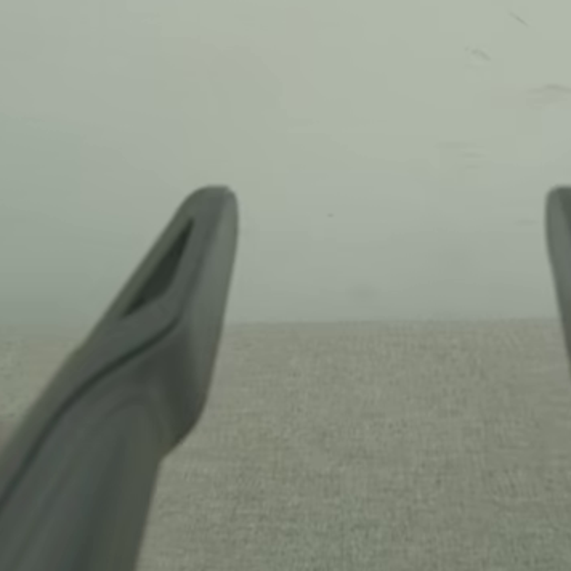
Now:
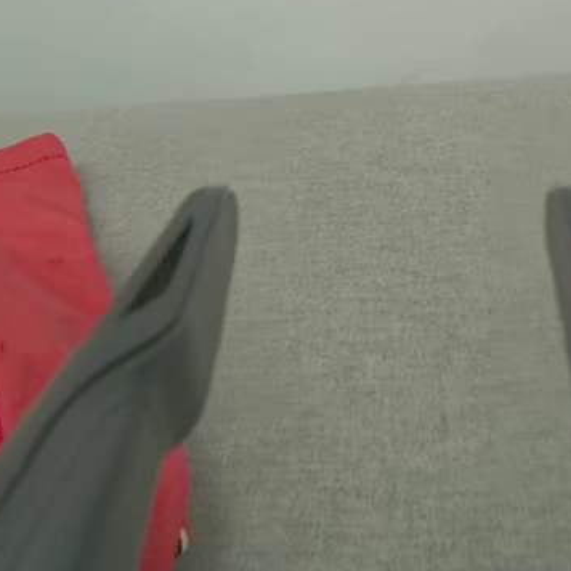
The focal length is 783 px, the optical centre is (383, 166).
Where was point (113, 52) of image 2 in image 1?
[58, 244]
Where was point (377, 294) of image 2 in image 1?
out of view
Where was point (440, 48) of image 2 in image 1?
[398, 261]
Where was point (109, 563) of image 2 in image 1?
on the gripper
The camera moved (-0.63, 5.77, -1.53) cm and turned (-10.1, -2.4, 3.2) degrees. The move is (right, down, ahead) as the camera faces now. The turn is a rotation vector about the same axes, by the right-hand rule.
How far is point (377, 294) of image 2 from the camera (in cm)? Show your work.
Match in image 1: out of view, so can't triangulate
Estimated depth ≈ 26.4 cm
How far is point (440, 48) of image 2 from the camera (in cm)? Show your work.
Match in image 1: (398, 261)
Lens distortion: small
With the camera's turn undone = (398, 261) rotated by (10.1, 2.4, -3.2) degrees = (432, 121)
Disparity in y = 121 − 48 = 73 px
Pixels from centre = 121 − 166 = -45 px
Depth = (focal length × move down − pixels from centre × move ahead) ÷ disparity = (783 × 5.77 − (-45) × (-1.53)) ÷ 73 = (4517.91 − 68.85) ÷ 73 = 4449.06 ÷ 73 = 60.9 cm
